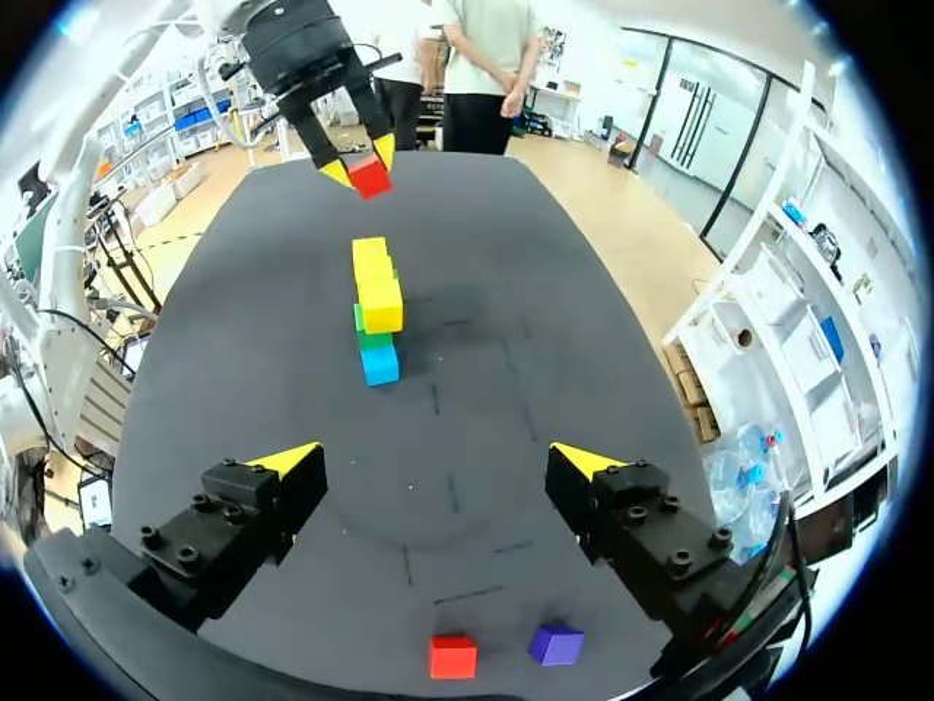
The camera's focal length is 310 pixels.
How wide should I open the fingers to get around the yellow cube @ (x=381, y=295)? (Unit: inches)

1.2 inches.

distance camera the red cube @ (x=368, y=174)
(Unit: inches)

9.2 inches.

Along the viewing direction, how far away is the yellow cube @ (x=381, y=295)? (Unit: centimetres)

23.0 centimetres.

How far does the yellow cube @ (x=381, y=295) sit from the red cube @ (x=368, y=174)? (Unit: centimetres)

11.1 centimetres.

